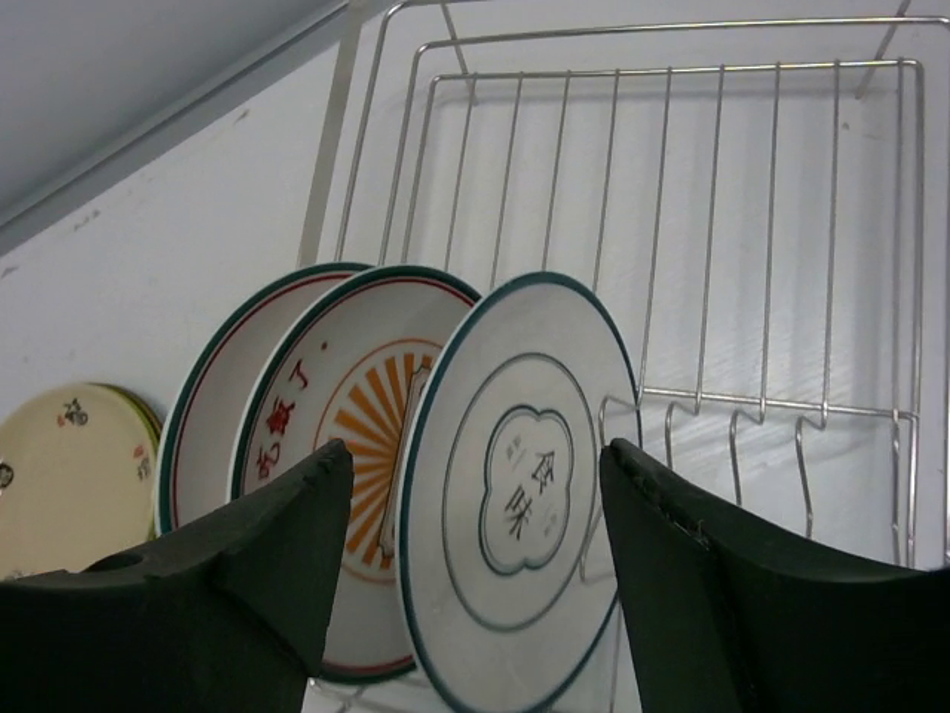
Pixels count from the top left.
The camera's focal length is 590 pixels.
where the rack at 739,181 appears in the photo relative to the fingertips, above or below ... above
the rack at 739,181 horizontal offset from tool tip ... right by 15.1 centimetres
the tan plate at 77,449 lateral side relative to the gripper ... left
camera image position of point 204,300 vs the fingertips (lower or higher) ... higher
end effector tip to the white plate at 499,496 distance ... 8.1 centimetres
